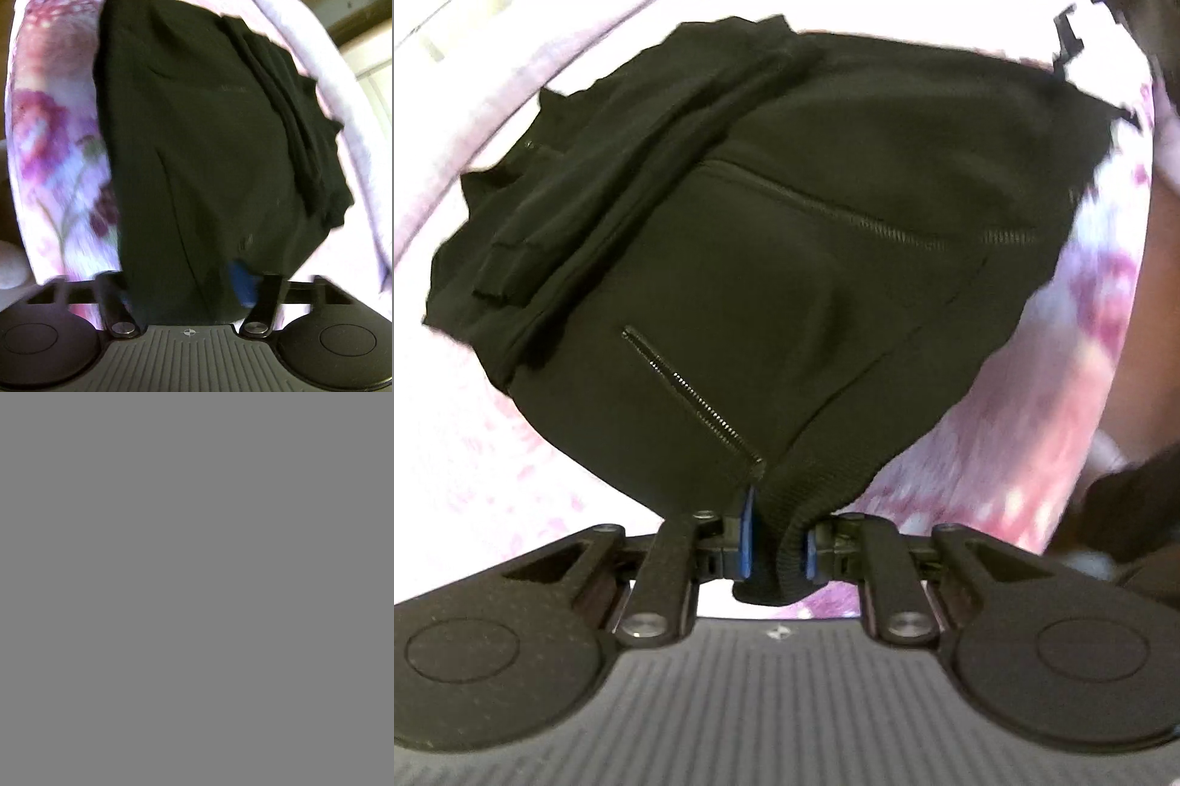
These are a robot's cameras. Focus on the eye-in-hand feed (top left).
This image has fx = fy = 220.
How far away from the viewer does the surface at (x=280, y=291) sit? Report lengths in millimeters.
about 77mm
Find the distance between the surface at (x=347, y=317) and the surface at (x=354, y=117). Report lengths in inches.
about 32.8in
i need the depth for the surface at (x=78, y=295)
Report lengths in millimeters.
about 75mm
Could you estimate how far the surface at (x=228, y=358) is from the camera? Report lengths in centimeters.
about 4.5cm
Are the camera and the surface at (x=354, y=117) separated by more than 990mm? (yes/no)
no
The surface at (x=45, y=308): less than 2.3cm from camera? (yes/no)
no
